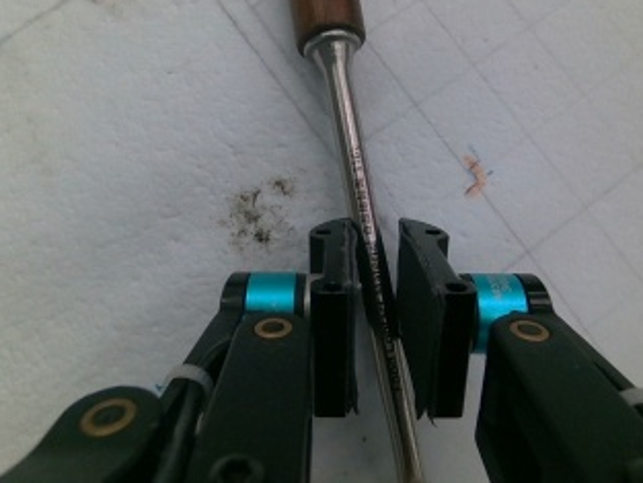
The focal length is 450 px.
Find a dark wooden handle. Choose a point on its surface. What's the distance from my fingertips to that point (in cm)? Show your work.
Where the fingertips would meet: at (371, 265), depth ≈ 11.4 cm
Dark wooden handle: at (331, 15), depth ≈ 10.4 cm
Ahead = object depth - fingertip depth = 10.4 - 11.4 = -1.0 cm
Right of the fingertips ≈ -1.0 cm
Down from the fingertips ≈ -5.9 cm
Distance = sqrt(ahead^2 + right^2 + down^2) = sqrt((-1.0)^2 + (-1.0)^2 + (-5.9)^2) = 6.1 cm
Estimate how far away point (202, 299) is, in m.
0.112
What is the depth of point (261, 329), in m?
0.068
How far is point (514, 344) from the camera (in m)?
0.065
